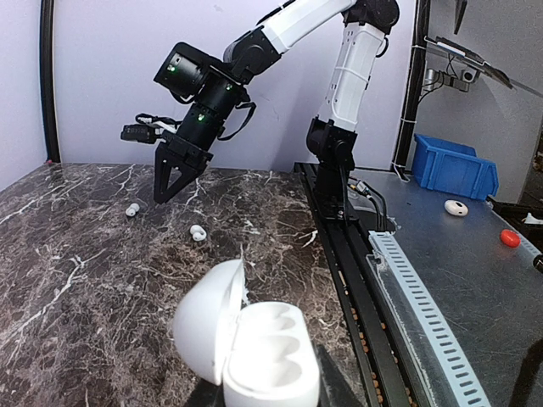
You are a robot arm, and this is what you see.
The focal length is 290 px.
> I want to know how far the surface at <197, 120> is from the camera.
Somewhere near 38.9 centimetres.
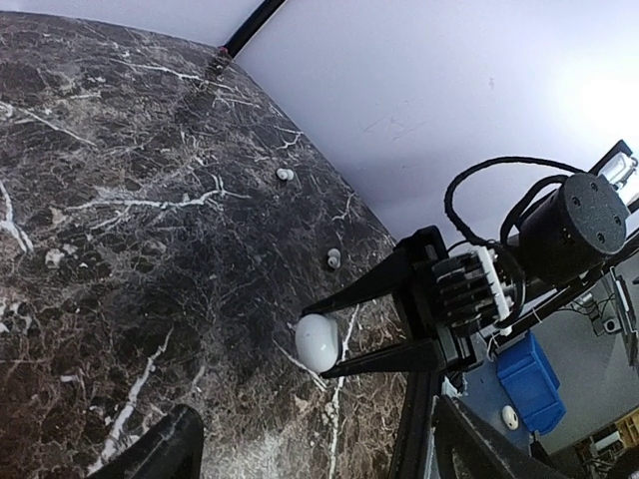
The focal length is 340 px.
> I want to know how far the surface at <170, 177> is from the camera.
Somewhere near 32.3 centimetres.
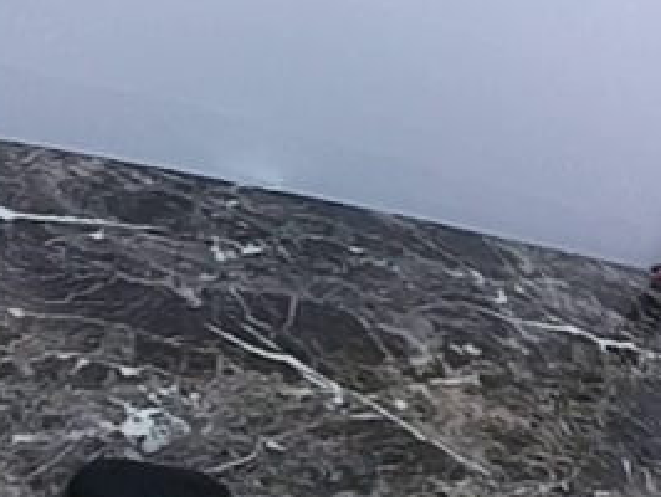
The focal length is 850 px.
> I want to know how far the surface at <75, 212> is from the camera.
Somewhere near 48.0 centimetres.
